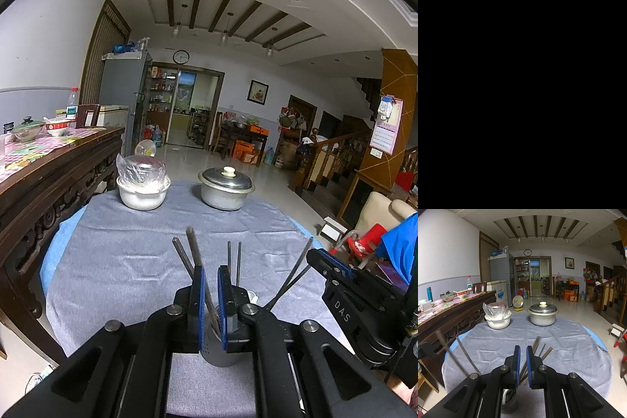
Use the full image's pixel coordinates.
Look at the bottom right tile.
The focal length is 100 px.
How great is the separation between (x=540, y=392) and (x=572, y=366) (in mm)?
168

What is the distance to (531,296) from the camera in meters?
4.818

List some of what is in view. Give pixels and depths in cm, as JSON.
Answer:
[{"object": "holder", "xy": [510, 401], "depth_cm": 13.7}]

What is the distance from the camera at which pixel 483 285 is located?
145.7 cm

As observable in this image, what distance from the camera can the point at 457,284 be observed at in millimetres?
1587

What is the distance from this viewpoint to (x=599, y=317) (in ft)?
7.207

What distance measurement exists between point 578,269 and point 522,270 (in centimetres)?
280.3

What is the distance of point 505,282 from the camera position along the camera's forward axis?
2.639 metres

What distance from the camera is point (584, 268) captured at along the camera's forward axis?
12.652 feet

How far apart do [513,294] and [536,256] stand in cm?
241.0

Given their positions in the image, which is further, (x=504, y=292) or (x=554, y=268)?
(x=554, y=268)

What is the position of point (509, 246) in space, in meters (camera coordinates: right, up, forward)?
(-0.596, 3.236, 3.915)

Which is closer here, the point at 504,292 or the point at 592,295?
the point at 504,292

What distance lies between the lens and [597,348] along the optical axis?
36.5 cm

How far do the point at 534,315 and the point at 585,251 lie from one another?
208.28 inches

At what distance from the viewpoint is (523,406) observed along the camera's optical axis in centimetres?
18.5

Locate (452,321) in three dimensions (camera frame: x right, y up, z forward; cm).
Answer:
(-42.0, -4.0, 48.6)

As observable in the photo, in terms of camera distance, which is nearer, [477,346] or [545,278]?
[477,346]
